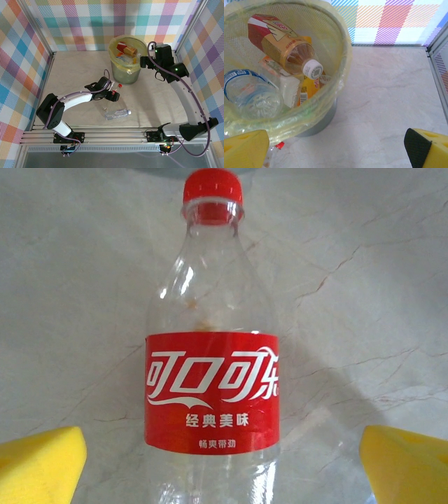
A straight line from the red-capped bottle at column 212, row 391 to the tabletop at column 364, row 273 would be sixteen centimetres long.
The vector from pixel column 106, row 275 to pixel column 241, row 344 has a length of ten centimetres.
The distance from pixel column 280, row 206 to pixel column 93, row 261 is twelve centimetres.
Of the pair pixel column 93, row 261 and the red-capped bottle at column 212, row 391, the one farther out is pixel column 93, row 261.
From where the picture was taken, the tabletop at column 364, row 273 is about twenty centimetres away.
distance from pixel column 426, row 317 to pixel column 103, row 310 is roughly twenty-three centimetres
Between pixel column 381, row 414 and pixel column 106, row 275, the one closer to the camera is pixel column 106, row 275.
